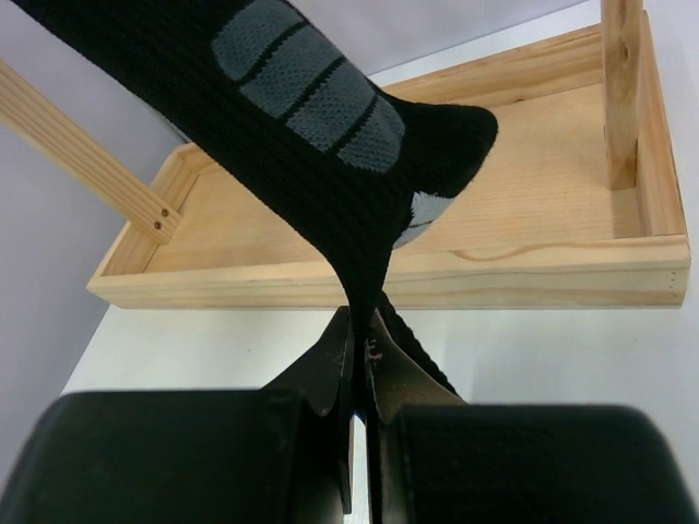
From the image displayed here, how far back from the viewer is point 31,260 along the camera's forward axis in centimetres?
54.1

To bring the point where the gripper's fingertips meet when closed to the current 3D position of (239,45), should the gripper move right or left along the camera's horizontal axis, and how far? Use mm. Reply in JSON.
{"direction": "left", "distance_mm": 24}

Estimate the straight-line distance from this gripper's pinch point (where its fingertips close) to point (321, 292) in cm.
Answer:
20.1

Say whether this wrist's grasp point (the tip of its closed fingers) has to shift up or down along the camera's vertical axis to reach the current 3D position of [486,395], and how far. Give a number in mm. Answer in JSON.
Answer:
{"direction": "down", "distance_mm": 66}

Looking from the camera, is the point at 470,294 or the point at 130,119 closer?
the point at 470,294

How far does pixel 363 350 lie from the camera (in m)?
0.104

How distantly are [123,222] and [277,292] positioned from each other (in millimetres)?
417

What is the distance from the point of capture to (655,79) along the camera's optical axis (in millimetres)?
287

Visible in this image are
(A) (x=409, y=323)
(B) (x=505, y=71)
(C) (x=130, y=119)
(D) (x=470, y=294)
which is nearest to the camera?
(D) (x=470, y=294)

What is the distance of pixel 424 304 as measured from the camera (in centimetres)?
32.2

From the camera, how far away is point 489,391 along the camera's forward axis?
27.1 centimetres

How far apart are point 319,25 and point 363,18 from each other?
6.0 cm

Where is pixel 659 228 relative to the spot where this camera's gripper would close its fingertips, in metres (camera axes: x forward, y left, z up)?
(0.079, -0.163, 0.038)

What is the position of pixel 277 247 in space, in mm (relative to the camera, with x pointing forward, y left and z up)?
(452, 81, 16)

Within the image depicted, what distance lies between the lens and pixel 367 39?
56.8 cm

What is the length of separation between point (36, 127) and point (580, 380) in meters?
0.540

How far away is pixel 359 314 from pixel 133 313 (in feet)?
1.597

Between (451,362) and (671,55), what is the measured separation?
325 millimetres

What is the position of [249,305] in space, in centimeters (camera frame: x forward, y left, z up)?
(41.3, 10.2, -4.1)

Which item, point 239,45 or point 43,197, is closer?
point 239,45

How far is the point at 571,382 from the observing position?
252 mm

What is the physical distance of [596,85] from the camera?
1.214 feet

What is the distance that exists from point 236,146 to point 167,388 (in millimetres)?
392

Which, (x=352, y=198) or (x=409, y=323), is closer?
(x=352, y=198)

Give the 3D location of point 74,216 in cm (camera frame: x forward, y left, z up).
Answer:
(59.4, 39.4, 6.5)

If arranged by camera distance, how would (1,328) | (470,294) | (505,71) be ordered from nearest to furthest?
(470,294)
(505,71)
(1,328)

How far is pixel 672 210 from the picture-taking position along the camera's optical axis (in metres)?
0.230
